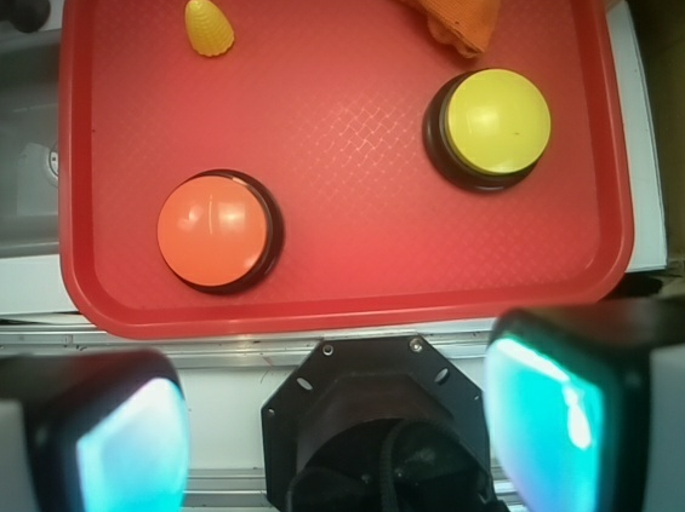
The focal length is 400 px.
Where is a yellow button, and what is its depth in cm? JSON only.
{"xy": [495, 126], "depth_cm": 25.4}
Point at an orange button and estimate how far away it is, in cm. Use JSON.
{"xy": [217, 230], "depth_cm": 24.9}
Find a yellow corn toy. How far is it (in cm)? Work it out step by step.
Location: (209, 27)
Edge pixels: (188, 36), (226, 17)
Size in pixels = sqrt((226 - 188)^2 + (36 - 17)^2) = 42 px
Real size ≈ 3.0 cm
Distance = focal length * real size / size in pixels = 400 * 3.0 / 42 = 28.6 cm
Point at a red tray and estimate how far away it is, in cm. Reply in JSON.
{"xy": [335, 298], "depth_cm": 28.5}
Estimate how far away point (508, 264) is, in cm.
28.9
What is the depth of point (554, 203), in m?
0.291
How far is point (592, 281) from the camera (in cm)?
28.1
